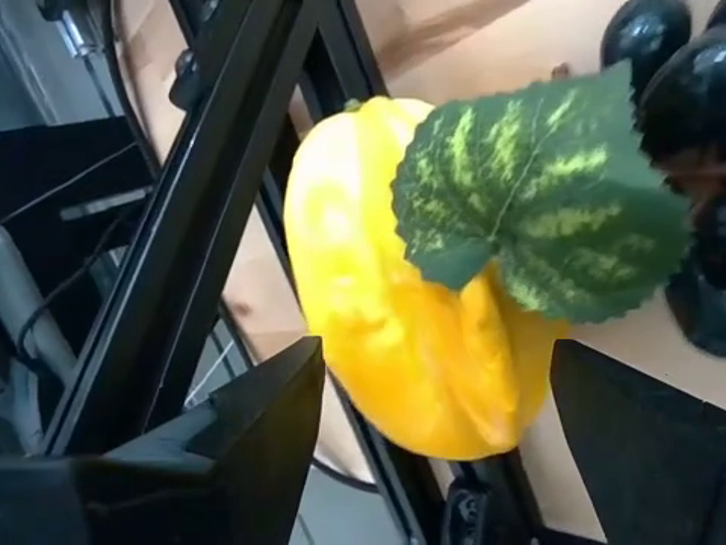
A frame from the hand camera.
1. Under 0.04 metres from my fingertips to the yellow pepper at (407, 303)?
yes
